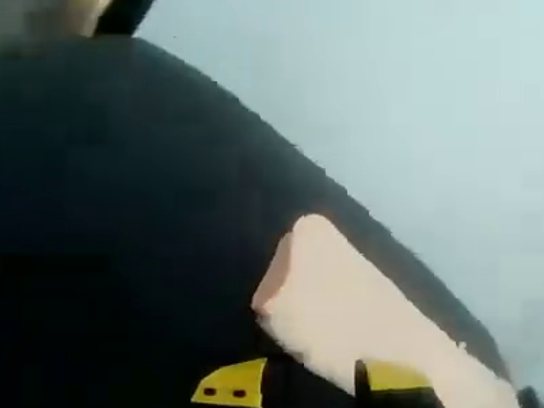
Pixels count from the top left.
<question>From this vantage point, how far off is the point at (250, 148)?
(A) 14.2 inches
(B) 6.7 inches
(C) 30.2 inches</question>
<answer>A</answer>
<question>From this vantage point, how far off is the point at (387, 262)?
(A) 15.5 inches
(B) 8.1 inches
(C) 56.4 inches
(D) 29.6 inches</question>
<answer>A</answer>
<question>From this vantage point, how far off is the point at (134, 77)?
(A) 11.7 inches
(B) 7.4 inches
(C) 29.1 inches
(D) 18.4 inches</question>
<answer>A</answer>
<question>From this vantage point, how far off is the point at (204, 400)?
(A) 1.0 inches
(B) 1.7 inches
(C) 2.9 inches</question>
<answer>C</answer>
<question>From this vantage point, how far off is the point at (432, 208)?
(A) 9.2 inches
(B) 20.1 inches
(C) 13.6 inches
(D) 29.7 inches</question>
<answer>B</answer>
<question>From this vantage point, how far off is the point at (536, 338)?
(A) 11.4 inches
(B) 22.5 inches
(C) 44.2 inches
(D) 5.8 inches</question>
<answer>B</answer>
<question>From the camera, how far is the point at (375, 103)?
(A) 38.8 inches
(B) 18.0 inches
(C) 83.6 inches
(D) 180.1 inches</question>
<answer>B</answer>
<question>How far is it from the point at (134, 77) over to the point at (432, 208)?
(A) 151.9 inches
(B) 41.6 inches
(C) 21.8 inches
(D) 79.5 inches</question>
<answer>C</answer>
